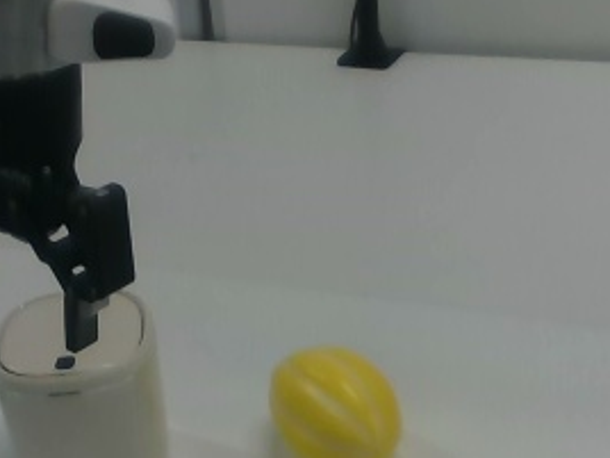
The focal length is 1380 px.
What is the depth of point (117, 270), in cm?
76.5
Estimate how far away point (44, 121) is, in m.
0.72
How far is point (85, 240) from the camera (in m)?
0.74
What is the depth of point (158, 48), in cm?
71.3
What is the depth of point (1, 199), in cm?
77.5
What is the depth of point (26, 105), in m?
0.72
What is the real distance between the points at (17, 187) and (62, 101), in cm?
6.1
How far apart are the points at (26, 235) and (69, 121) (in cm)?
7.0
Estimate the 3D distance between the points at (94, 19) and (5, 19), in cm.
4.6
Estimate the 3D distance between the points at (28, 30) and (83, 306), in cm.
16.2
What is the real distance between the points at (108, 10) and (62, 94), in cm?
5.3
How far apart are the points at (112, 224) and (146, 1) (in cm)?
11.9
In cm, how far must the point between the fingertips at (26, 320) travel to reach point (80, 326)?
5.4
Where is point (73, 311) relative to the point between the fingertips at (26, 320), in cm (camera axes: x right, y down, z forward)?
3.2, -0.4, -4.7
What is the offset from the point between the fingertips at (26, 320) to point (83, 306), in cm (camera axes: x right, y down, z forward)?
3.7, -0.7, -5.0
